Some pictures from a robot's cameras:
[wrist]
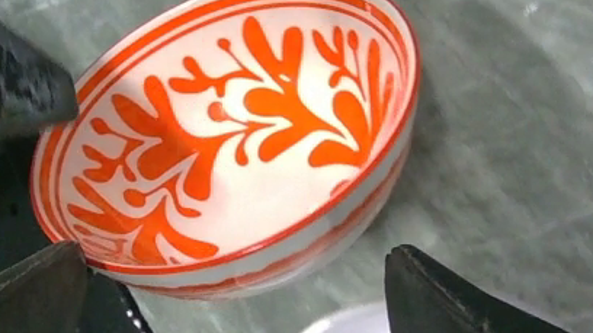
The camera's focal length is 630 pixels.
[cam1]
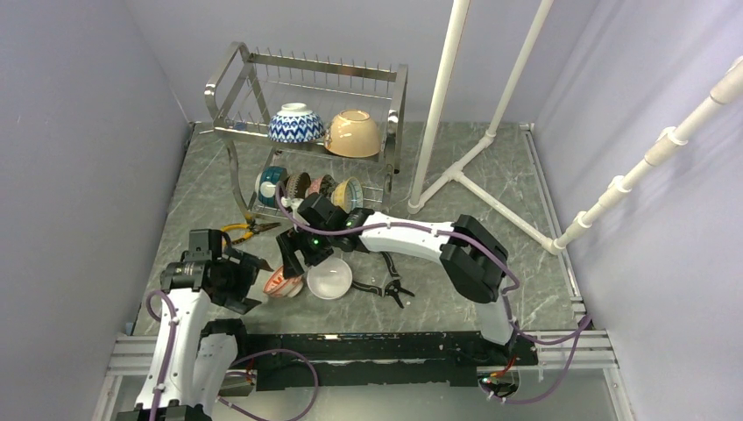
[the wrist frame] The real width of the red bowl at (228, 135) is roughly 10.7 cm.
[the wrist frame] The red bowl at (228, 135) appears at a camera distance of 20.4 cm.
